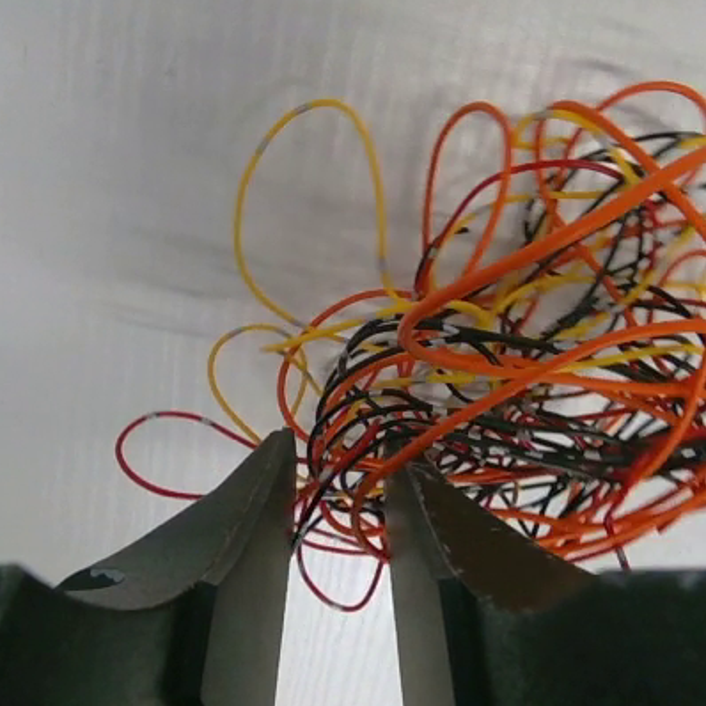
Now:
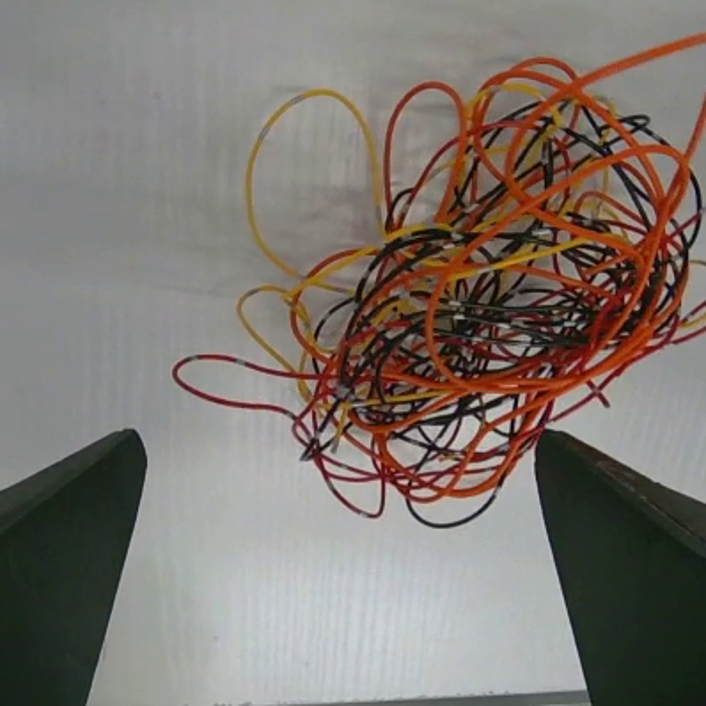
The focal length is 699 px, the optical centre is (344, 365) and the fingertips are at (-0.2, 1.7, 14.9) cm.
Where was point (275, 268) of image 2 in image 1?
[264, 310]
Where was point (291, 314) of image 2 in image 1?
[282, 370]
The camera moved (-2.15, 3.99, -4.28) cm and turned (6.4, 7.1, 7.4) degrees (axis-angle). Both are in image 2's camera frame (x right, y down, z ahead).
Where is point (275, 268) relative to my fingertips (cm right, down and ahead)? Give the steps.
Same point in image 1: (264, 310)
Lens distortion: small
With the camera's turn undone = (264, 310) rotated by (-6.4, -7.1, -7.4) degrees = (173, 404)
Shift in y = 404 - 268 = 136 px
Pixels from centre = 404 - 365 = 39 px
Depth = (focal length × move down - pixels from centre × move ahead) / shift = (699 × 3.99 - 39 × (-4.28)) / 136 = (2789.01 - (-166.92)) / 136 = 2955.93 / 136 = 21.7 cm
Right of the camera = (x - centre x) × depth / focal length = (275 - 344) × 21.7 / 699 = -2.1 cm
Down from the camera = (y - centre y) × depth / focal length = (268 - 365) × 21.7 / 699 = -3.0 cm
From the fingertips = (right, down, depth) - fingertips = (-2.1, -3.0, 21.7) - (-0.2, 1.7, 14.9) = (-1.9, -4.7, 6.8) cm
Would the fingertips close on that exact spot? no
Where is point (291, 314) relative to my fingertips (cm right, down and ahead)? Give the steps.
Same point in image 1: (282, 370)
Lens distortion: small
With the camera's turn undone = (282, 370) rotated by (-6.4, -7.1, -7.4) degrees = (199, 463)
Shift in y = 463 - 314 = 149 px
Pixels from centre = 463 - 365 = 98 px
Depth = (focal length × move down - pixels from centre × move ahead) / shift = (699 × 3.99 - 98 × (-4.28)) / 149 = (2789.01 - (-419.44)) / 149 = 3208.45 / 149 = 21.5 cm
Right of the camera = (x - centre x) × depth / focal length = (291 - 344) × 21.5 / 699 = -1.6 cm
Down from the camera = (y - centre y) × depth / focal length = (314 - 365) × 21.5 / 699 = -1.6 cm
From the fingertips = (right, down, depth) - fingertips = (-1.6, -1.6, 21.5) - (-0.2, 1.7, 14.9) = (-1.4, -3.3, 6.6) cm
Would the fingertips close on that exact spot? no
